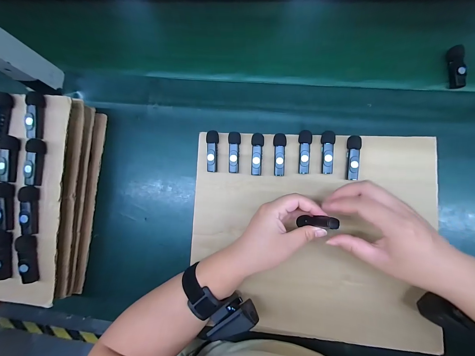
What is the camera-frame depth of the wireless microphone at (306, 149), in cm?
31.9
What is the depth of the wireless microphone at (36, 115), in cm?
29.5
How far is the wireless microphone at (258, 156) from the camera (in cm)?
32.6
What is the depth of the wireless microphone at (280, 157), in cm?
32.1
